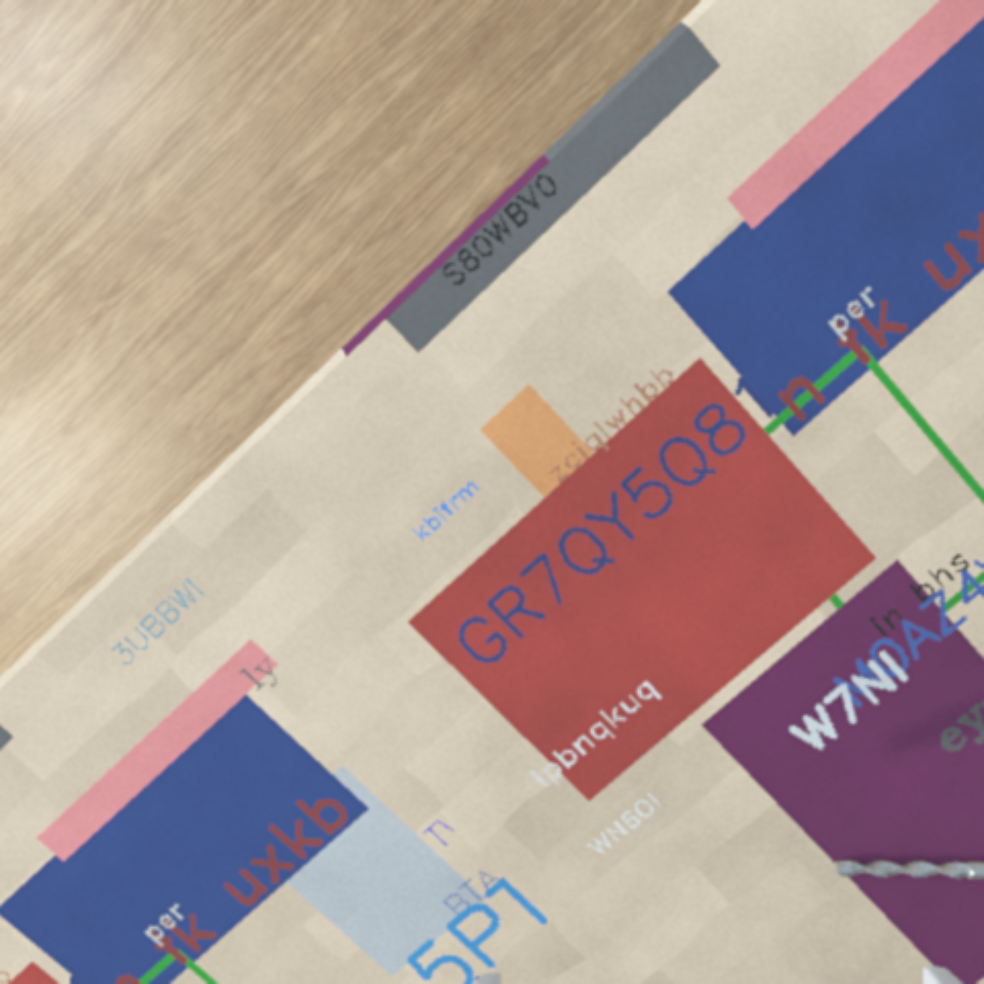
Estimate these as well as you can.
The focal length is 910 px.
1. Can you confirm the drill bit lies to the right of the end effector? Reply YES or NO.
YES
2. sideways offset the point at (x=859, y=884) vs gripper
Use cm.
right 4
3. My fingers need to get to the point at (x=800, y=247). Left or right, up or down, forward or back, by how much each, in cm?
right 2; up 13; forward 2
